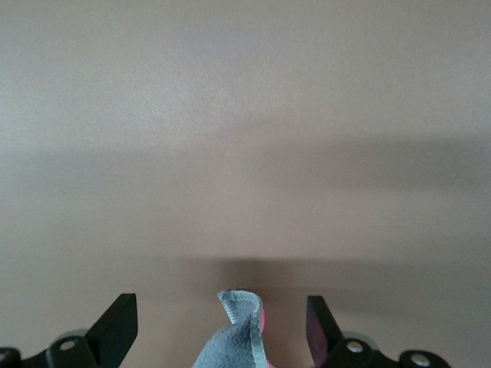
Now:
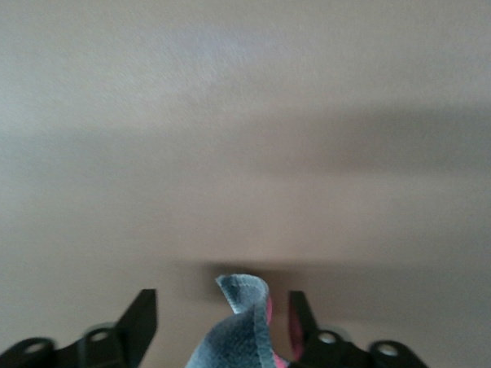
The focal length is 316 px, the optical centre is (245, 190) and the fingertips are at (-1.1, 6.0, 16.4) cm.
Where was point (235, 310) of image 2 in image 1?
[233, 321]
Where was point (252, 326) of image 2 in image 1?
[248, 333]
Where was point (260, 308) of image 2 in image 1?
[255, 317]
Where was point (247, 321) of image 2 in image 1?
[243, 329]
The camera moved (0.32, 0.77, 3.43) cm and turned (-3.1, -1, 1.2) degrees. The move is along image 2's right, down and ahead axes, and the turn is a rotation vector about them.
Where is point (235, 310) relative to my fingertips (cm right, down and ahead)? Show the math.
Match in image 1: (233, 321)
Lens distortion: small
Corrected for the turn = (233, 321) rotated by (3.1, 1, -1.2) degrees = (241, 301)
Disparity in y = 301 - 310 = -9 px, too small to triangulate
Depth ≈ 18.3 cm
Right of the camera = (x - centre x) × depth / focal length = (235 - 245) × 18.3 / 316 = -0.6 cm
Down from the camera = (y - centre y) × depth / focal length = (310 - 190) × 18.3 / 316 = 6.9 cm
From the fingertips = (right, down, depth) - fingertips = (-0.6, 6.9, 18.3) - (-1.1, 6.0, 16.4) = (0.5, 0.9, 1.9) cm
Between the fingers? no
